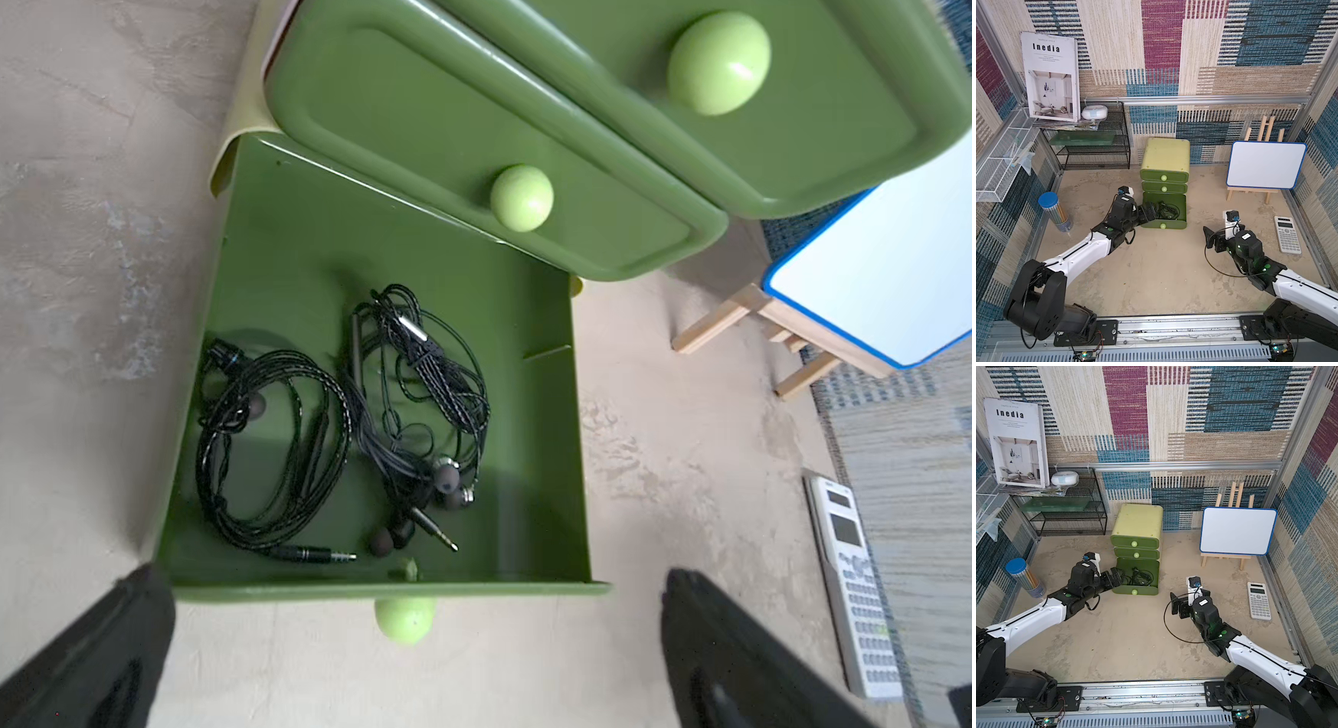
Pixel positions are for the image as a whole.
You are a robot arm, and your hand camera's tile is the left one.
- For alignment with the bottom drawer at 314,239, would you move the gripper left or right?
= left
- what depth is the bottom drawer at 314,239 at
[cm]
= 26.5
